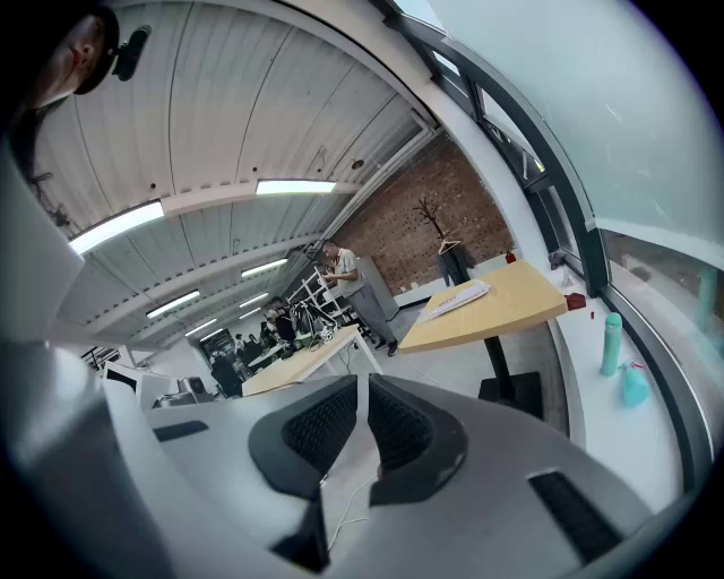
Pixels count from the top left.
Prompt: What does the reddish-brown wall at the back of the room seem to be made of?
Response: Brick

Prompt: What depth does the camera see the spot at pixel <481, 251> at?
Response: Looks like 2.58 m.

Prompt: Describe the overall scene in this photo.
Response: This is a tilted, wide-angle view of a large indoor workspace with a pale ridged ceiling and long strip lights. A person stands near the middle among tables and equipment, and more items crowd the far end of the room. Large windows run along the right side, and the gripper's dark-padded jaws fill the bottom of the view.

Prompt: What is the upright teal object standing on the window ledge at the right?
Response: A teal bottle

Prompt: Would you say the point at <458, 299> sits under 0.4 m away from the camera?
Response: no

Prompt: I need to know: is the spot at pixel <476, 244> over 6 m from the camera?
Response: no

